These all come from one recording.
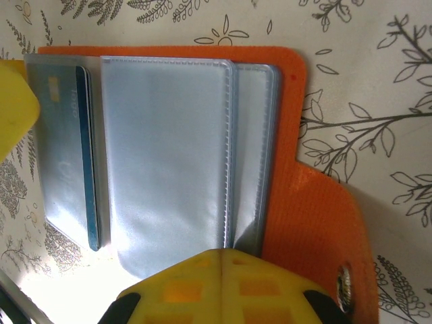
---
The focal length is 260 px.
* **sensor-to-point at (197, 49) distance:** 3.4 in
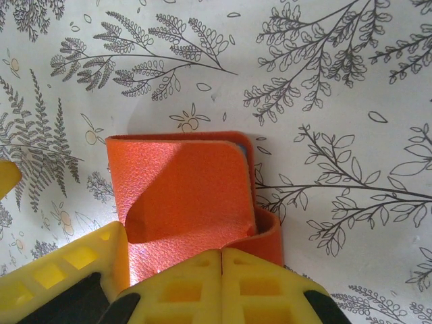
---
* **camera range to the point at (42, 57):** 5.7 in
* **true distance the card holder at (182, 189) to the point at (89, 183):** 3.0 in
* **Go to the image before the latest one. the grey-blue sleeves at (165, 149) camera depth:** 3.6 in
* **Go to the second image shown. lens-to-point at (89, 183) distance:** 6.0 in
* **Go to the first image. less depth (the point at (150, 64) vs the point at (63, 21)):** the point at (150, 64)
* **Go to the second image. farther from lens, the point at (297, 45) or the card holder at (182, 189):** the card holder at (182, 189)
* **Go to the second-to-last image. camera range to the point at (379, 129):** 2.5 in
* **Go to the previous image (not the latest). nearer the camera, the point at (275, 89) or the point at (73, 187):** the point at (275, 89)
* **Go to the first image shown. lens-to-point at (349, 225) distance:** 2.7 in
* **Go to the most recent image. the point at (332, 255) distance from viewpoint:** 3.7 in
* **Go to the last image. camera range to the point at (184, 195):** 4.2 in
